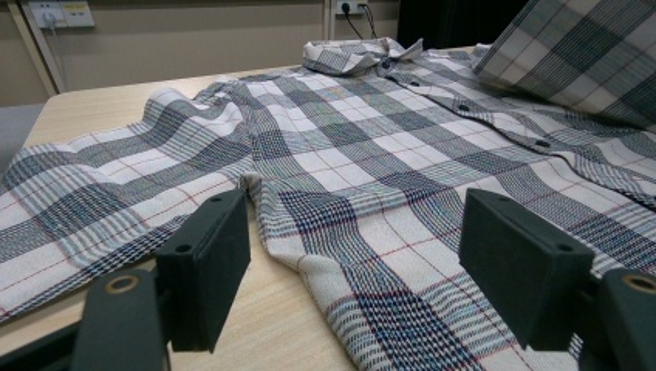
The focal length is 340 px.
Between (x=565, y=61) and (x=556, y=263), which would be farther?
(x=565, y=61)

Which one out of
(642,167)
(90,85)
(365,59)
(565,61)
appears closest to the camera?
(642,167)

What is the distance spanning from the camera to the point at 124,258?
0.16 meters

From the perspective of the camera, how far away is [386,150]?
0.27m

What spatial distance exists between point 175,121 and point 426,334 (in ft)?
0.84

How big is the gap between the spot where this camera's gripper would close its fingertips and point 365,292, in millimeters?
53

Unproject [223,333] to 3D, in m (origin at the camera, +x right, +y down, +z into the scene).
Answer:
(-0.044, 0.062, 0.140)

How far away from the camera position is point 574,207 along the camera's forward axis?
21.3cm

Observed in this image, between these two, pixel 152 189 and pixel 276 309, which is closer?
pixel 276 309

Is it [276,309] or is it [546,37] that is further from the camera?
[546,37]

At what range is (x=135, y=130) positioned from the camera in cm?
29.6

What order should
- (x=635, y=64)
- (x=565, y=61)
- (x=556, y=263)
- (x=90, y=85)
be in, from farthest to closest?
(x=90, y=85), (x=565, y=61), (x=635, y=64), (x=556, y=263)

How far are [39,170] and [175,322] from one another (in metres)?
0.23

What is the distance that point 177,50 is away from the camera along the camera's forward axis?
55.77 inches

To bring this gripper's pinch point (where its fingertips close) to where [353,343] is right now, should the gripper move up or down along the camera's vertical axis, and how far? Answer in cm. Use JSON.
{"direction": "down", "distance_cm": 5.4}

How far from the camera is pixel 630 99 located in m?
0.30

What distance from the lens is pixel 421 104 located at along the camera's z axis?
1.171 ft

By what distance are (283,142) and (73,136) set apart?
0.19 m

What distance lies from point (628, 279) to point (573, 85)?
0.34 m

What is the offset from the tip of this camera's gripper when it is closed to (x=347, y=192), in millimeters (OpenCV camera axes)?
(3, -3, 102)

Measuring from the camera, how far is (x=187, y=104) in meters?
0.31

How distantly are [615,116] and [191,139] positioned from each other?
15.24 inches

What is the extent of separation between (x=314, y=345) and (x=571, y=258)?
0.10 metres

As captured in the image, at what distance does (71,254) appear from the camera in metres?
0.17

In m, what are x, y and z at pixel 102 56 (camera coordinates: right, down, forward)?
(-0.887, -0.514, 1.314)

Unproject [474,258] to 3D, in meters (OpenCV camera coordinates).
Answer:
(0.042, 0.021, 0.095)

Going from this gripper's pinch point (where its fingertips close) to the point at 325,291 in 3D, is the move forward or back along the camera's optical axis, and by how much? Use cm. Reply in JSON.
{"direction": "forward", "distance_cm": 3.4}
